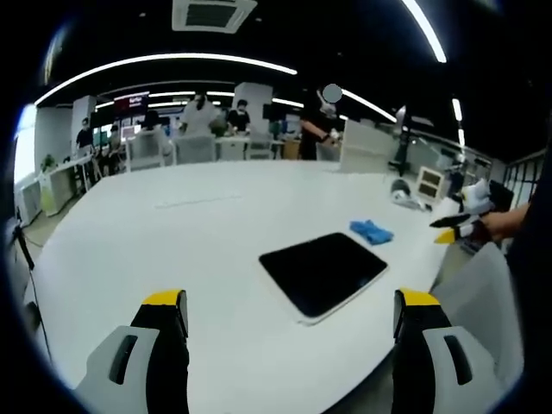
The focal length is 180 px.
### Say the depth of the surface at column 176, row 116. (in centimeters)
471 cm

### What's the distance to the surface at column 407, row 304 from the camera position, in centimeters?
8 cm

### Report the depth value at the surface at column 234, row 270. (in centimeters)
30 cm

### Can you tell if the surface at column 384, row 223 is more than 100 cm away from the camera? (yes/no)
no

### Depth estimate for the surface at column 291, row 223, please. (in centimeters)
47 cm

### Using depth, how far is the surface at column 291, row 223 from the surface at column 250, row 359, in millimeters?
348 mm

